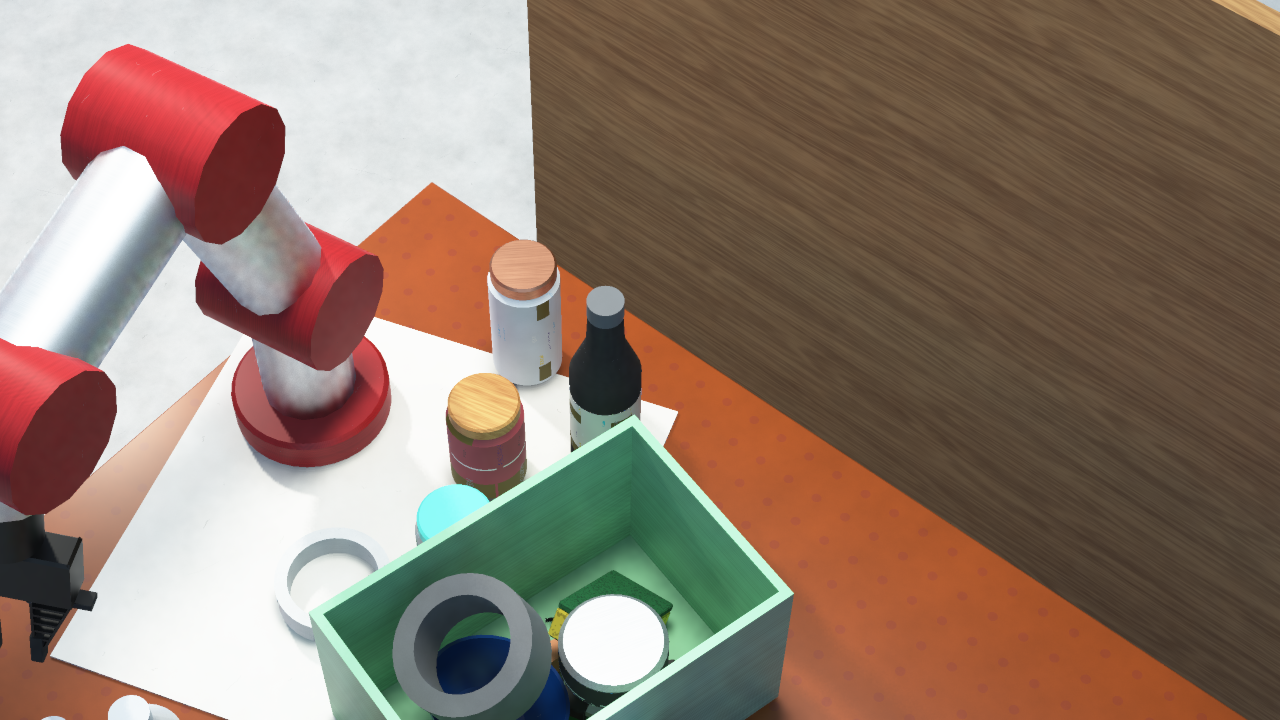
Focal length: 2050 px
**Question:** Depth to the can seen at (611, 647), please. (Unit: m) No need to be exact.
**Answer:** 1.6m

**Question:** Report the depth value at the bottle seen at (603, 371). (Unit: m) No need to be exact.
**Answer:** 1.7m

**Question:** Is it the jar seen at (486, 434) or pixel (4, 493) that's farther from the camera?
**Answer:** the jar seen at (486, 434)

